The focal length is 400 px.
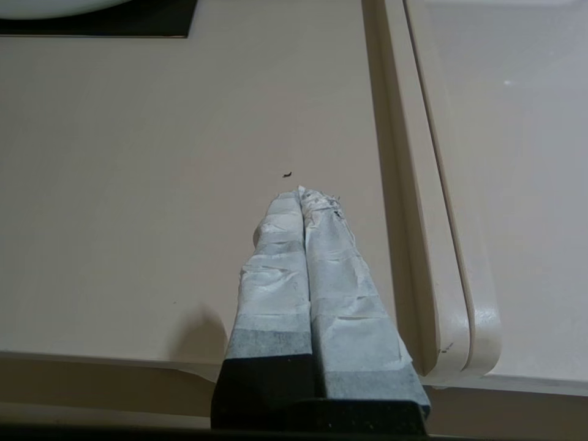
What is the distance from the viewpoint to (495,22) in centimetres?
33.3

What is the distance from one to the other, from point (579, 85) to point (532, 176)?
0.321 ft

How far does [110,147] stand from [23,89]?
0.336 feet

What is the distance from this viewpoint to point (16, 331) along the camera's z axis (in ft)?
0.685

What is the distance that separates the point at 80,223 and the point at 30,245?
0.032 metres

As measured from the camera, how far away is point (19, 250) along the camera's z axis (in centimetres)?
23.2

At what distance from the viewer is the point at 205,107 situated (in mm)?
291

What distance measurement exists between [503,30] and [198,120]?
257mm

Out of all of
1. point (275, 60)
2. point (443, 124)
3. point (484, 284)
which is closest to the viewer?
point (484, 284)

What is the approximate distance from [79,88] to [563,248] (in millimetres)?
354

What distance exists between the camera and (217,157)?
10.64 inches

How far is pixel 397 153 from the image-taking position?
267mm

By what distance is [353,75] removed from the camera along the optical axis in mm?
311

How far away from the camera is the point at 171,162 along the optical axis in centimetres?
26.8

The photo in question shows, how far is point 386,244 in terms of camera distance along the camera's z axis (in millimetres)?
243

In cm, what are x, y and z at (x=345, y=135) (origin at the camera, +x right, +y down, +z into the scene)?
(3.6, -6.0, 28.3)

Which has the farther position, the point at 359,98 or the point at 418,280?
the point at 359,98

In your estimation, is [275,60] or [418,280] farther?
[275,60]

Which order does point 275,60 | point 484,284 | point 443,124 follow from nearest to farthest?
point 484,284 < point 443,124 < point 275,60

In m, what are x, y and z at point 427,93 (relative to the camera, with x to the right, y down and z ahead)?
(0.088, -0.084, 0.264)

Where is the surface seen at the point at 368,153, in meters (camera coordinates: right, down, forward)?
(0.051, -0.046, 0.276)

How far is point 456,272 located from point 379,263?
0.149 feet
